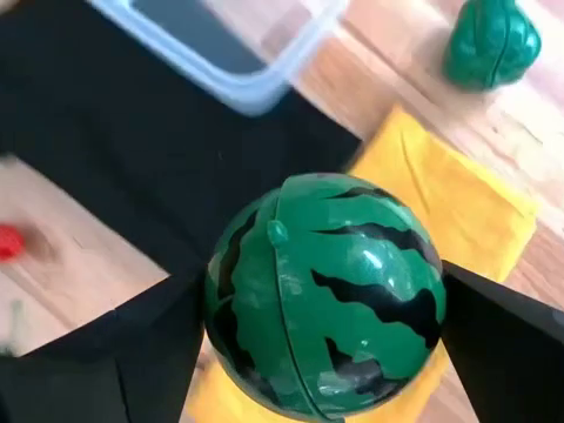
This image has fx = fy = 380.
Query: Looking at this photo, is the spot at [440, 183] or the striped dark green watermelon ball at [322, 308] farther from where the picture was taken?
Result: spot at [440, 183]
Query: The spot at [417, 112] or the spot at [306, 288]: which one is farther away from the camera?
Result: spot at [417, 112]
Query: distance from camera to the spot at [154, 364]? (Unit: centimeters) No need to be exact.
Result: 7
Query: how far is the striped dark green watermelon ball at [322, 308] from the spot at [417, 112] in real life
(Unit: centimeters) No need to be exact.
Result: 20
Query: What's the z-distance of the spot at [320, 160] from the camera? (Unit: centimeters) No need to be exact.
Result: 24
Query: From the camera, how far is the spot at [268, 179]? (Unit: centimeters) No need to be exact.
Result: 24
